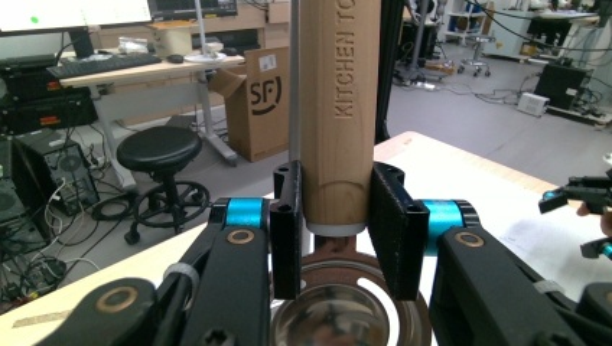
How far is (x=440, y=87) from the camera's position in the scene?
3.570 metres

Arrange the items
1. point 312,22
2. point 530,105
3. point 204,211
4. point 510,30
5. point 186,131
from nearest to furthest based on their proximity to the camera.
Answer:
point 312,22
point 186,131
point 204,211
point 530,105
point 510,30

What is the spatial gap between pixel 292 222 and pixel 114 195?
6.072ft

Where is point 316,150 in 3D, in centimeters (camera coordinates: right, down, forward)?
(0.3, -0.7, 9.2)

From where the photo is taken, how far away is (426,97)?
3286mm

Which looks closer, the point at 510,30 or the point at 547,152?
the point at 547,152

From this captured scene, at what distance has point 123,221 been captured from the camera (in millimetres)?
1513

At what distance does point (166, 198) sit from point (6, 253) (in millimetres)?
607

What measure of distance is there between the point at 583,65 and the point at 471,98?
97.1cm

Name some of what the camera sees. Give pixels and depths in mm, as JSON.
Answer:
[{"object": "wooden handle", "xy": [339, 108], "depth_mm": 89}]

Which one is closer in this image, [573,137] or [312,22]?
[312,22]

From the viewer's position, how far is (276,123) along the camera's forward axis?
6.441 ft

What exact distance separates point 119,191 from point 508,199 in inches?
68.77

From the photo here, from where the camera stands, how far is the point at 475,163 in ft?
2.462

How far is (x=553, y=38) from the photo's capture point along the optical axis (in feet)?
11.931

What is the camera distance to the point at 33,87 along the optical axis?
2171 mm

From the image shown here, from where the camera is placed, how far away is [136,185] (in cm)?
164.5

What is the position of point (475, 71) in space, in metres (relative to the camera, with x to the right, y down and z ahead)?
(2.169, -1.307, 3.989)
